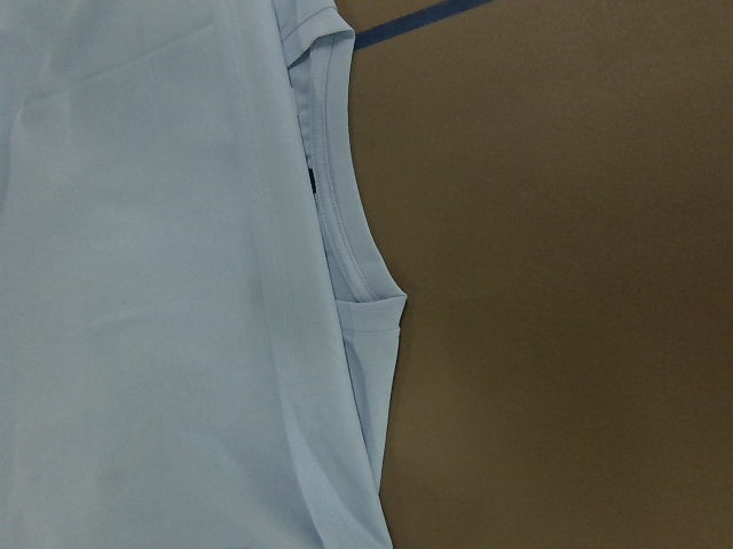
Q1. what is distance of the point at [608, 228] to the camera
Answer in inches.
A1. 10.2 in or so.

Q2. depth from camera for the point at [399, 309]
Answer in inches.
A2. Roughly 11.5 in from the viewpoint.

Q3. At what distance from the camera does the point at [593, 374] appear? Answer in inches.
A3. It's about 10.2 in away.

